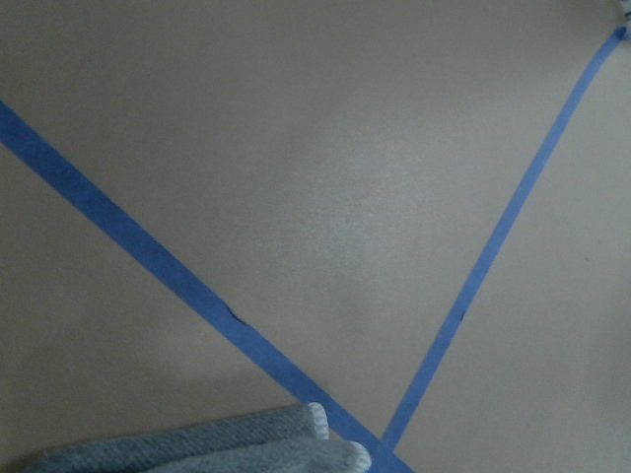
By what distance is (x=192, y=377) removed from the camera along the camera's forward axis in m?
0.174

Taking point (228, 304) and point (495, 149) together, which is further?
point (495, 149)

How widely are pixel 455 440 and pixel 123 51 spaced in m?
0.236

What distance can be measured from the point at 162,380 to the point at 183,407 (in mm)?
13

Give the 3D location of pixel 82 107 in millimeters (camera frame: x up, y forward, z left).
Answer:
(47, 163, 83)

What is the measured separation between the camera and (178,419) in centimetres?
17.0

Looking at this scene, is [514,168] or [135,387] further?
[514,168]

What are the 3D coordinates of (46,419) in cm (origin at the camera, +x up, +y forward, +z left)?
(-6.0, 15.0, 8.9)

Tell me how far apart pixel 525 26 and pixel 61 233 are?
11.57 inches

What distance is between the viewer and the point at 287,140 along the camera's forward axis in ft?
0.665

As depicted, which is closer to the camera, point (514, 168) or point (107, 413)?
point (107, 413)

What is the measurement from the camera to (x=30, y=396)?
148 mm

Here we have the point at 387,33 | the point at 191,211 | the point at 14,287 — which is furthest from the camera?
the point at 387,33

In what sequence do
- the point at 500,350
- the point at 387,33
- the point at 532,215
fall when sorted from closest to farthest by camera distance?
the point at 387,33, the point at 500,350, the point at 532,215

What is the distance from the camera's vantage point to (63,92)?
161 millimetres

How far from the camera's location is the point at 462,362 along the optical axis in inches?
9.60

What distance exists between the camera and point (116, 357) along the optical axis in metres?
0.162

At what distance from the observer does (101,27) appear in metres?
0.168

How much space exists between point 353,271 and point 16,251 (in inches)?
5.24

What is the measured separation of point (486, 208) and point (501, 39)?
10.7 cm

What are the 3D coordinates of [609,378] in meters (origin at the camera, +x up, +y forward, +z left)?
(-0.095, 0.309, -0.199)

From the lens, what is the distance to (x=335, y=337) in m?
0.207

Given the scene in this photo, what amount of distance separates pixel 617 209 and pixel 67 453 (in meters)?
0.362
